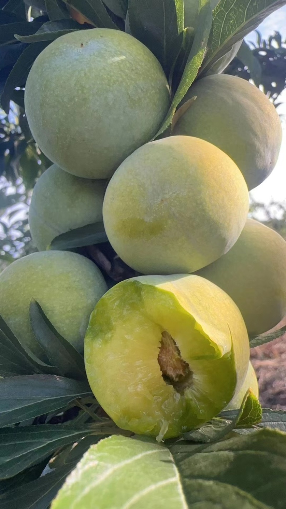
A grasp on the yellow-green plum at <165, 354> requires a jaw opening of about five centimetres.
